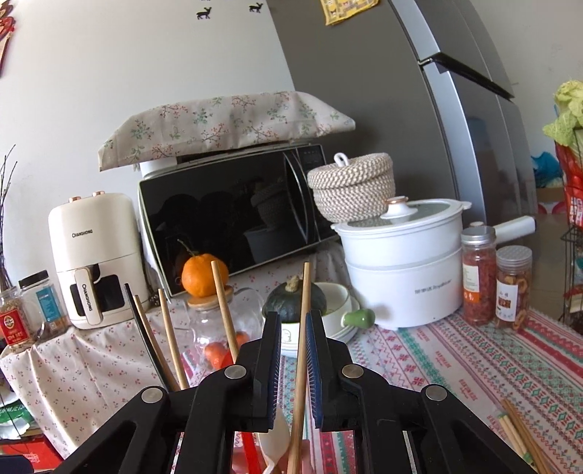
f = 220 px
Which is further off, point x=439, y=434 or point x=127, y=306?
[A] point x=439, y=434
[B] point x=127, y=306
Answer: B
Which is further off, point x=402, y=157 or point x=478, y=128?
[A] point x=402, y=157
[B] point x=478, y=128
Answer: A
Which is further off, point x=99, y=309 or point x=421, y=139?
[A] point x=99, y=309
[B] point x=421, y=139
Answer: B
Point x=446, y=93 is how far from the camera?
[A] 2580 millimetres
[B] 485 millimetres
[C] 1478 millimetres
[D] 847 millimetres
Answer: B
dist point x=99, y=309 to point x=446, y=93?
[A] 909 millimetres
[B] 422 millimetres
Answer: A
